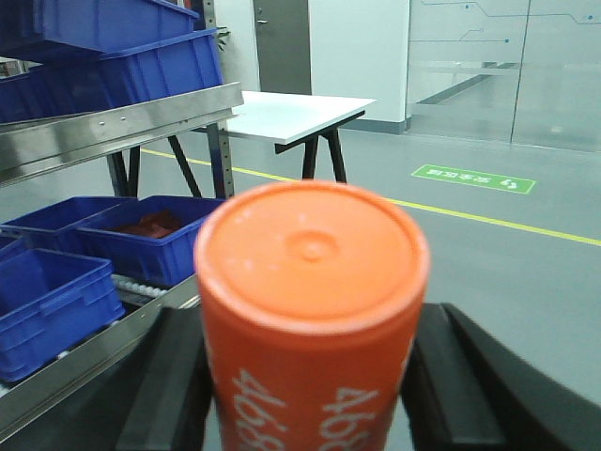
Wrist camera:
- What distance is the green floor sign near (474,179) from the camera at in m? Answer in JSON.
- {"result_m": 2.85}
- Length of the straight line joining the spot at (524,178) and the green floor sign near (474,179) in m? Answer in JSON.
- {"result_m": 0.28}
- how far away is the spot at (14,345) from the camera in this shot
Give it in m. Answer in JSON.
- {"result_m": 1.09}
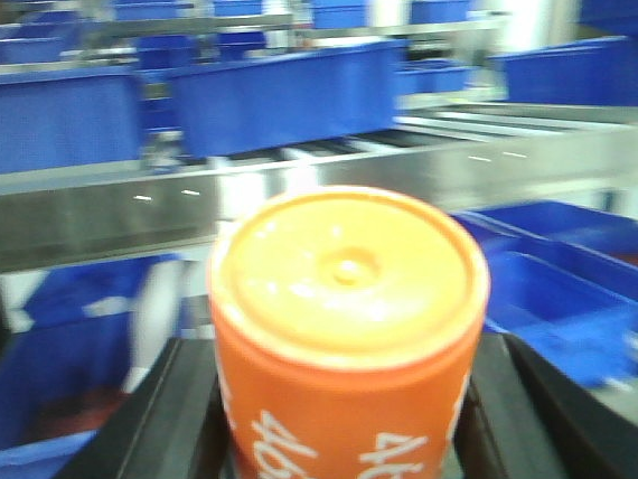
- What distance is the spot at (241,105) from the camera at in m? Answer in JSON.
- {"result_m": 1.02}
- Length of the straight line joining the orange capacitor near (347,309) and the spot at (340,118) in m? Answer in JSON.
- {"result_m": 1.06}
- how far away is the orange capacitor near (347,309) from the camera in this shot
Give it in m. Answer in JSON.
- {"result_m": 0.08}
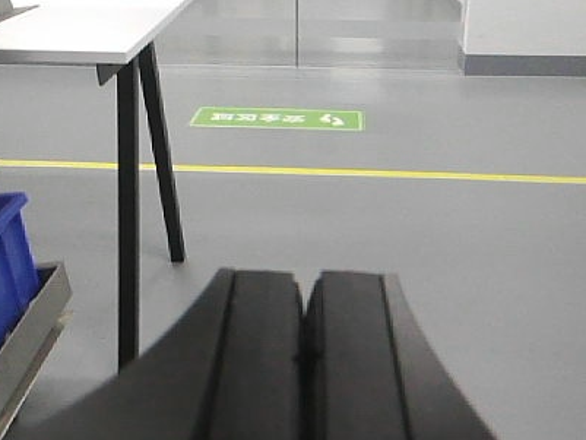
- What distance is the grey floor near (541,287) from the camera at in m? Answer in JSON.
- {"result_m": 1.86}
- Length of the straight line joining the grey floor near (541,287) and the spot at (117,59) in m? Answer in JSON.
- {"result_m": 1.23}
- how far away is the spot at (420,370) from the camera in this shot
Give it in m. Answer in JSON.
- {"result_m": 0.10}
